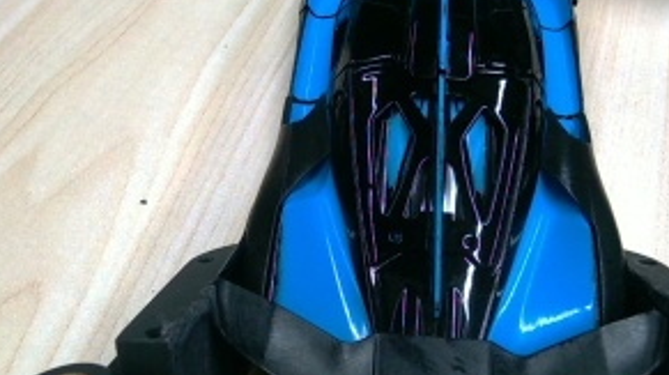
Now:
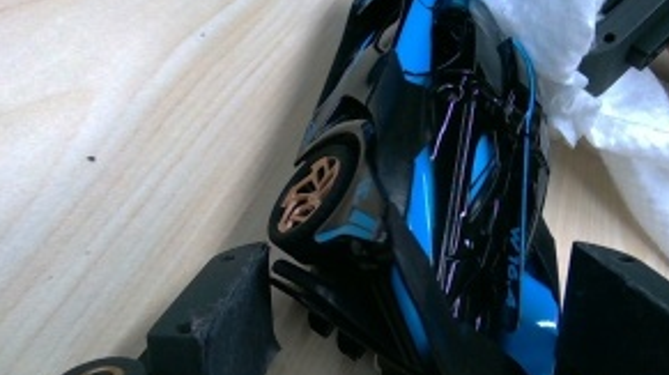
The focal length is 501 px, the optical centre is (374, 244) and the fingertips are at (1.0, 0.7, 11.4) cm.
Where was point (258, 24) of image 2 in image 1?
[278, 13]
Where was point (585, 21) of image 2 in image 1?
out of view
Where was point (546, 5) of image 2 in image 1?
out of view
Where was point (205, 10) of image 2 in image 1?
[225, 19]
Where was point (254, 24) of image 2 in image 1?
[273, 15]
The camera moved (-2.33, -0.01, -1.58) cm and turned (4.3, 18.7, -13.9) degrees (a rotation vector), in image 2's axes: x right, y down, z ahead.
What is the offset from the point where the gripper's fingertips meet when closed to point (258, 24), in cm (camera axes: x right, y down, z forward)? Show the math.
Match in image 1: (278, 13)
Lens distortion: small
Without the rotation = (278, 13) rotated by (-4.3, -18.7, 13.9) degrees = (161, -2)
Parallax in x = 161 - 258 = -97 px
Pixels from centre = 161 - 374 = -213 px
Depth = (focal length · move right - pixels from centre · move ahead) / parallax = (501 · (-2.33) - (-213) · (-1.58)) / (-97) = (-1167.33 - 336.54) / (-97) = -1503.87 / (-97) = 15.5 cm
Right of the camera = (x - centre x) · depth / focal length = (258 - 374) · 15.5 / 501 = -3.6 cm
Down from the camera = (y - centre y) · depth / focal length = (24 - 244) · 15.5 / 501 = -6.8 cm
From the fingertips = (right, down, depth) - fingertips = (-3.6, -6.8, 15.5) - (1.0, 0.7, 11.4) = (-4.6, -7.5, 4.1) cm
Would the fingertips close on that exact spot? no
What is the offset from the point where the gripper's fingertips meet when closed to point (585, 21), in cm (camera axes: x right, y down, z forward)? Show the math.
Match in image 1: out of view, so can't triangulate
Estimated depth ≈ 12.0 cm
Right of the camera = (x - centre x) · depth / focal length = (585 - 374) · 12.0 / 501 = 5.1 cm
Down from the camera = (y - centre y) · depth / focal length = (21 - 244) · 12.0 / 501 = -5.3 cm
From the fingertips = (right, down, depth) - fingertips = (5.1, -5.3, 12.0) - (1.0, 0.7, 11.4) = (4.1, -6.0, 0.6) cm
Would the fingertips close on that exact spot? no
